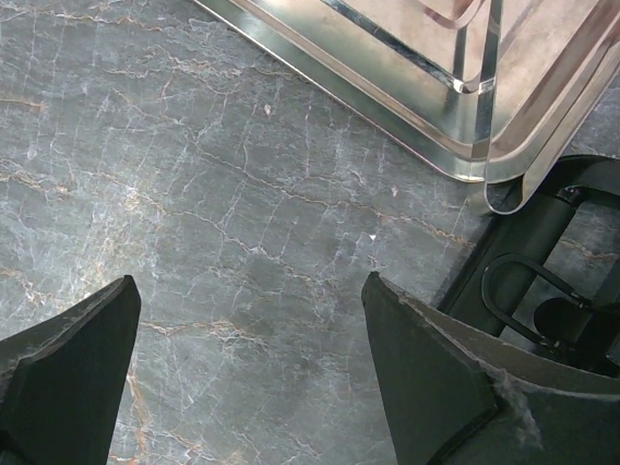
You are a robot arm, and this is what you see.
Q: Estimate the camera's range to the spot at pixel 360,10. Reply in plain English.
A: The depth of the spot at pixel 360,10 is 0.236 metres.
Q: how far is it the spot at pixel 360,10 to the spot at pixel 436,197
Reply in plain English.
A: As the crow flies, the spot at pixel 360,10 to the spot at pixel 436,197 is 0.099 metres.
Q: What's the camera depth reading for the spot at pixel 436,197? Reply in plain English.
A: The camera is separated from the spot at pixel 436,197 by 0.233 metres.
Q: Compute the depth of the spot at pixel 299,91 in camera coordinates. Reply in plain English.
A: Relative to the camera, the spot at pixel 299,91 sits at a depth of 0.232 metres.
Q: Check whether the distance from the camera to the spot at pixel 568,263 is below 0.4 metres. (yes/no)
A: yes
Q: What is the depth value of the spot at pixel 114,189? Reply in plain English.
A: The distance from the camera to the spot at pixel 114,189 is 0.222 metres.
